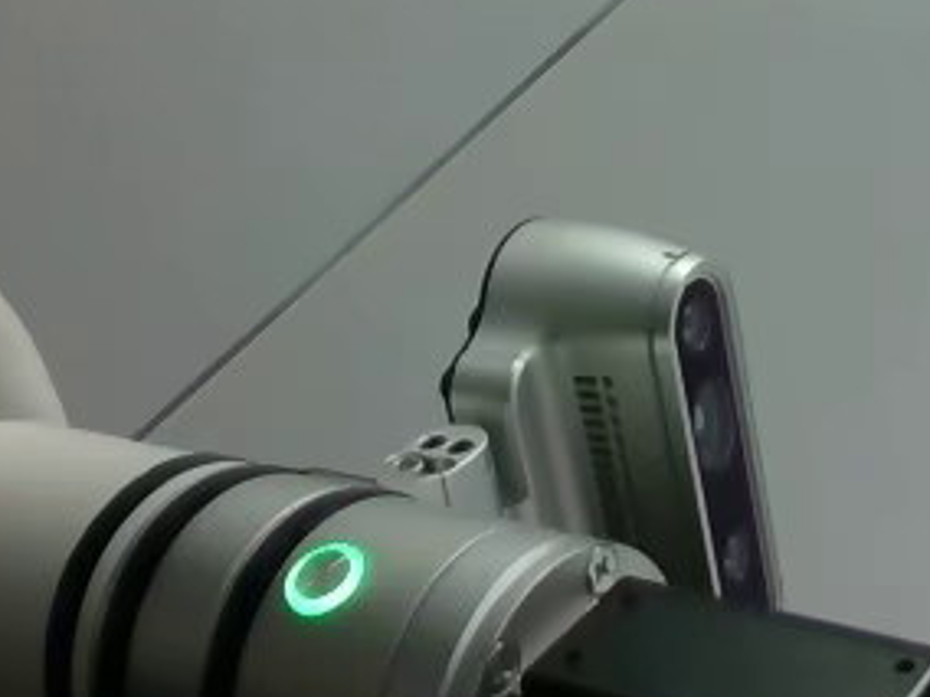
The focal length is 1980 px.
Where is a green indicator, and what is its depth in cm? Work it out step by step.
Pixel: (325, 577)
Edge pixels: (285, 599), (367, 558)
Size in the image = sqrt((367 - 285)^2 + (599 - 558)^2) = 92 px
Real size ≈ 1.5 cm
Depth = focal length * real size / size in the image = 1980 * 1.5 / 92 = 32.3 cm
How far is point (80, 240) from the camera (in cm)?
63.5
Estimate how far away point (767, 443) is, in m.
0.75
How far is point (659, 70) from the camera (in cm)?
70.7
